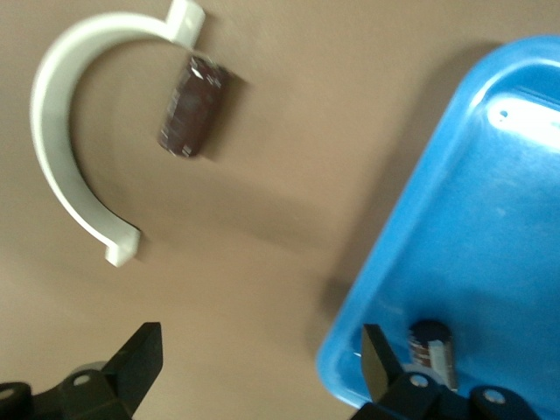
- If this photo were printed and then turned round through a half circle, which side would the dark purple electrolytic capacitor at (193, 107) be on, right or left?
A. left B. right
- B.
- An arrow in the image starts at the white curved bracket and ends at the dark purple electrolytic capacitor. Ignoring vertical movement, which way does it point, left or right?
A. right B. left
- A.
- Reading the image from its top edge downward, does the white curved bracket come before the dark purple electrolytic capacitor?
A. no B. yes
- B.
